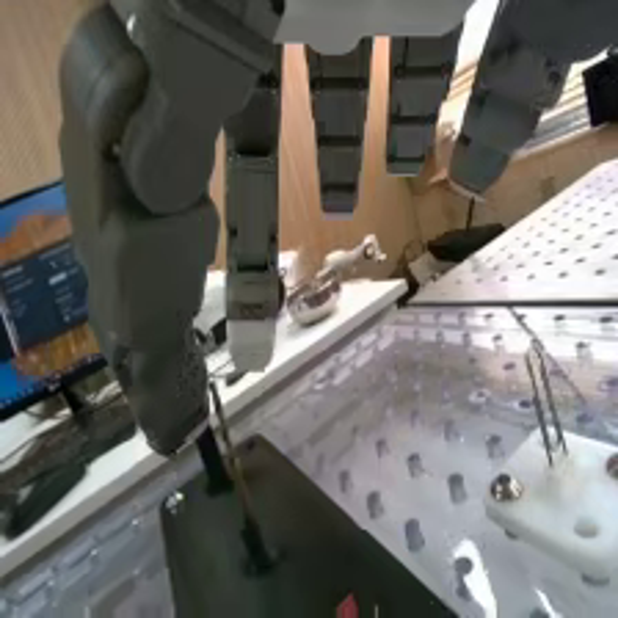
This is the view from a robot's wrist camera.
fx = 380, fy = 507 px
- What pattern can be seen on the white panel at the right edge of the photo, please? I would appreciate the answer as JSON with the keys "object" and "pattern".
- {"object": "white panel at the right edge", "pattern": "regular rows of small holes"}
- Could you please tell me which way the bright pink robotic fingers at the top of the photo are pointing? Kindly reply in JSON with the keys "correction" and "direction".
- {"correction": "The robotic fingers are dark grey, not bright pink.", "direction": "downward"}
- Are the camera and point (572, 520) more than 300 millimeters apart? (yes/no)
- no
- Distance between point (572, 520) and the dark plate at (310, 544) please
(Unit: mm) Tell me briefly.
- I'd say 87 millimeters.
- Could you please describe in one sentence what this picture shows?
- A dark robotic hand reaches down over a work area with a black plate, a perforated surface and a white piece holding thin metal prongs, with a desk and a monitor in the background.
